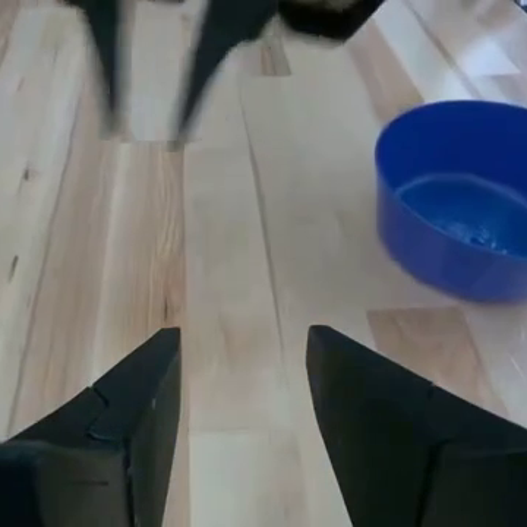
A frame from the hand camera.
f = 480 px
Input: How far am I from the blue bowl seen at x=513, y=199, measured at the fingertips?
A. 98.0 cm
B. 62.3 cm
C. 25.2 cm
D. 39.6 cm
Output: C.
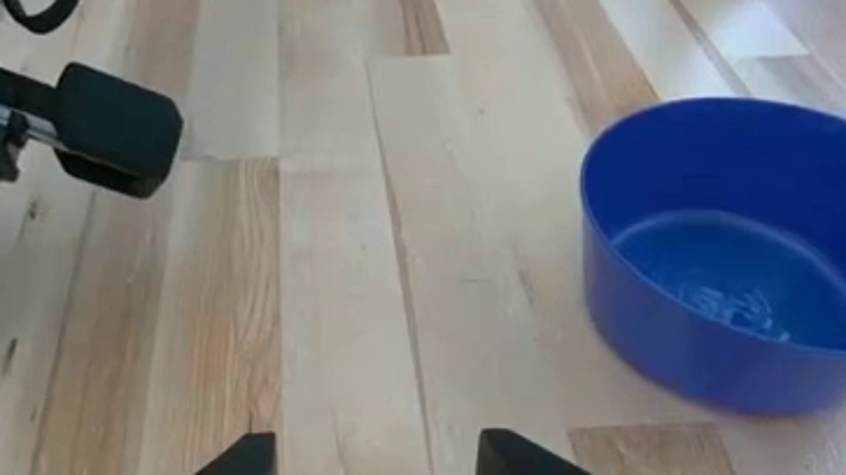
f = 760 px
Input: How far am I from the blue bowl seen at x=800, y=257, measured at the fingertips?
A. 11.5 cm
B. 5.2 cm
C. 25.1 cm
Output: C.
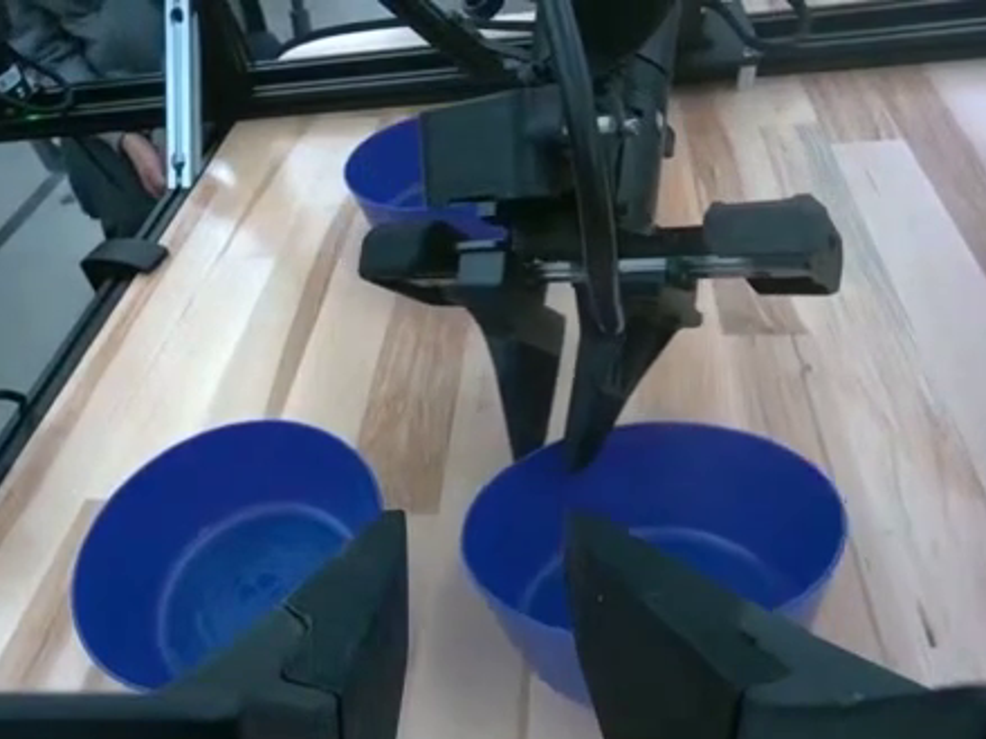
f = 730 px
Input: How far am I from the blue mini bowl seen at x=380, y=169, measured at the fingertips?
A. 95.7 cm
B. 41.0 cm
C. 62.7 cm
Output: B.
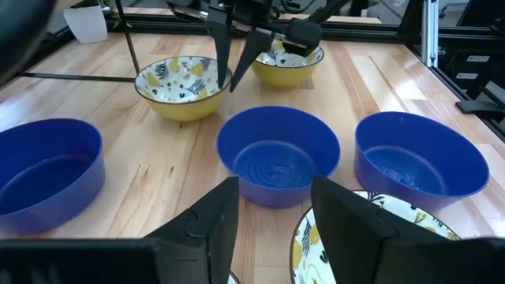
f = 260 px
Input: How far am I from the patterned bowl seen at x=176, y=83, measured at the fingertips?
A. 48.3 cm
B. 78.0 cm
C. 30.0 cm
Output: C.
